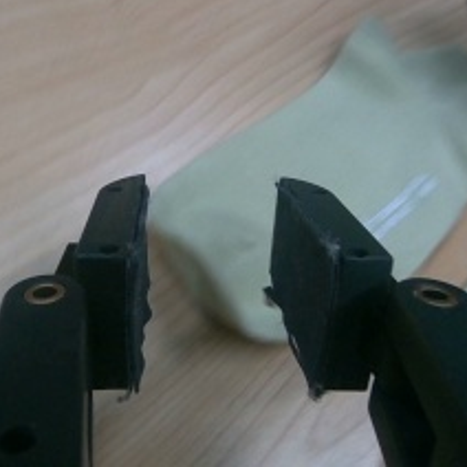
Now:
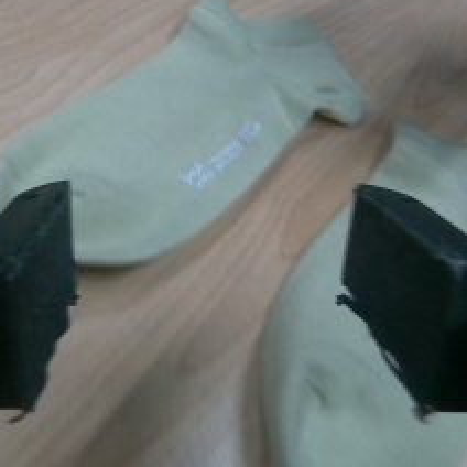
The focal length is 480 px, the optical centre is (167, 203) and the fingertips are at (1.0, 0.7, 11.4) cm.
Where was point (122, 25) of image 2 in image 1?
[235, 38]
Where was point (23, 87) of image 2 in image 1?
[131, 102]
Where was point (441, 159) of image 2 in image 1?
out of view
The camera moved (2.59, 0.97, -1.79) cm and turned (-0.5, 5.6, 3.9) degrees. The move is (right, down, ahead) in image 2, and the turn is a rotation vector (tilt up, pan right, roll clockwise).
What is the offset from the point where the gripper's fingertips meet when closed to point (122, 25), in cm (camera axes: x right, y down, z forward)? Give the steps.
Match in image 1: (235, 38)
Lens distortion: small
With the camera's turn undone = (235, 38) rotated by (0.5, -5.6, -3.9) degrees = (176, 32)
Disparity in x = 176 - 122 = 54 px
Pixels from centre = 176 - 167 = 9 px
Depth = (focal length · move right - pixels from centre · move ahead) / disparity = (480 · 2.59 - 9 · (-1.79)) / 54 = (1243.2 - (-16.11)) / 54 = 1259.31 / 54 = 23.3 cm
Right of the camera = (x - centre x) · depth / focal length = (122 - 167) · 23.3 / 480 = -2.2 cm
Down from the camera = (y - centre y) · depth / focal length = (25 - 203) · 23.3 / 480 = -8.6 cm
Offset = (right, down, depth) - fingertips = (-2.2, -8.6, 23.3) - (1.0, 0.7, 11.4) = (-3.2, -9.3, 11.9) cm
Would closing now pinch that exact spot? no
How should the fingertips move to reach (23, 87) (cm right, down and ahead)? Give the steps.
Match in image 1: (131, 102)
Lens distortion: small
With the camera's turn undone = (131, 102) rotated by (0.5, -5.6, -3.9) degrees = (76, 101)
Disparity in x = 76 - 23 = 53 px
Pixels from centre = 76 - 167 = -91 px
Depth = (focal length · move right - pixels from centre · move ahead) / disparity = (480 · 2.59 - (-91) · (-1.79)) / 53 = (1243.2 - 162.89) / 53 = 1080.31 / 53 = 20.4 cm
Right of the camera = (x - centre x) · depth / focal length = (23 - 167) · 20.4 / 480 = -6.1 cm
Down from the camera = (y - centre y) · depth / focal length = (87 - 203) · 20.4 / 480 = -4.9 cm
Offset = (right, down, depth) - fingertips = (-6.1, -4.9, 20.4) - (1.0, 0.7, 11.4) = (-7.1, -5.6, 9.0) cm
Would closing now pinch that exact spot? no
